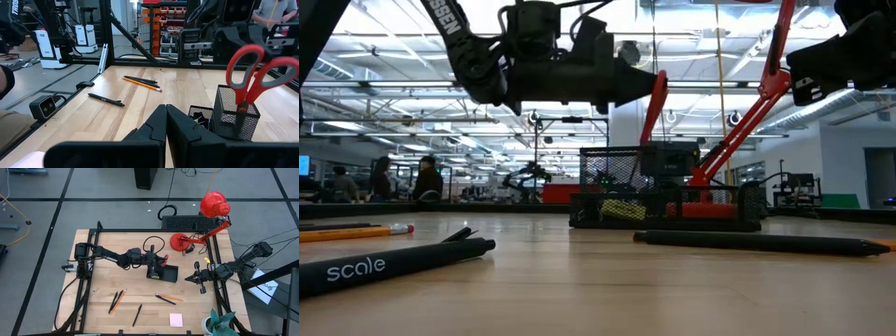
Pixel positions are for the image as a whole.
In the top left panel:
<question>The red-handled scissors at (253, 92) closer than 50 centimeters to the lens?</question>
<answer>Yes</answer>
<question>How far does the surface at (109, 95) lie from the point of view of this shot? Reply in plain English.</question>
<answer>Maybe 48.0 centimeters.</answer>
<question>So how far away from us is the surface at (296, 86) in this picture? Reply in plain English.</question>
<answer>I'd estimate 51.5 centimeters.</answer>
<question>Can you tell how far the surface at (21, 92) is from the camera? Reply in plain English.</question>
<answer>The camera is 215.7 centimeters from the surface at (21, 92).</answer>
